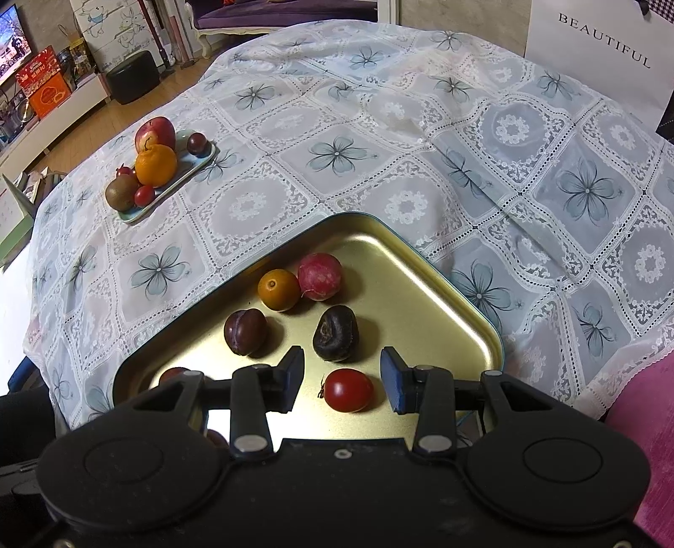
Compared with the point at 286,290, is the point at 190,240 closer to the camera? (Y/N) Answer: N
Compared with the point at 546,163, is the point at 407,52 closer to the camera? (Y/N) Answer: N
Compared with the point at 177,124, is the point at 350,397 closer to the camera? (Y/N) Answer: Y
The point at 190,240 from the point at 350,397, distance? Measure in cm. Answer: 26.7 centimeters
Tell me the distance from the viewpoint to the point at 477,324. Measure in cm. Answer: 22.7 centimeters
